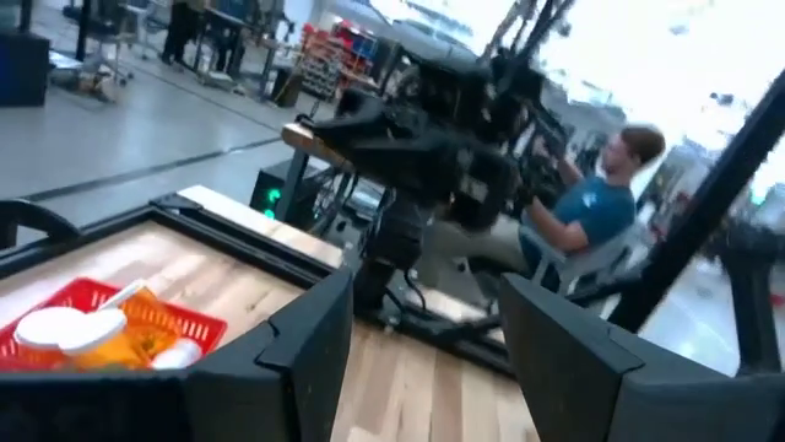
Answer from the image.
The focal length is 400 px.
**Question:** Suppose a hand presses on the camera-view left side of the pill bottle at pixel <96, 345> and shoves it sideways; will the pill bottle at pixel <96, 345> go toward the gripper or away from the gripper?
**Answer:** toward the gripper

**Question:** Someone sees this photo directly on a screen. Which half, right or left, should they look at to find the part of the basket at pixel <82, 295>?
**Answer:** left

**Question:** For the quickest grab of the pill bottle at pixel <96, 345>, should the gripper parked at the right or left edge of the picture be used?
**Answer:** left

